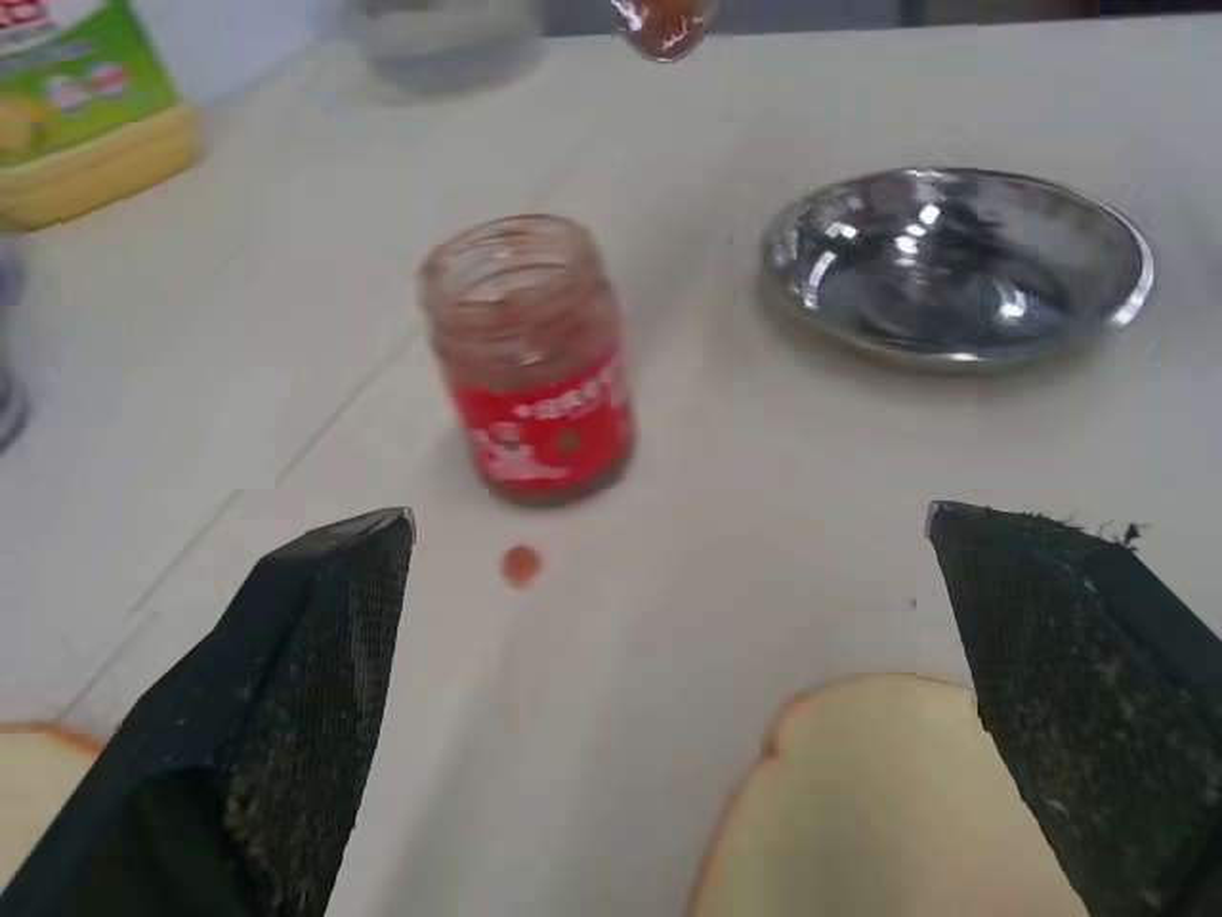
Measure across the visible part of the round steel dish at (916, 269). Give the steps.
Real size ≈ 13.6 cm
Opposite edges: (764, 269), (1154, 269)
Size in the image = 1154 - 764 = 390 px
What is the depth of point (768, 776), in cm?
17.5
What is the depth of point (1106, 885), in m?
0.07
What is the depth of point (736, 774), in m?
0.18
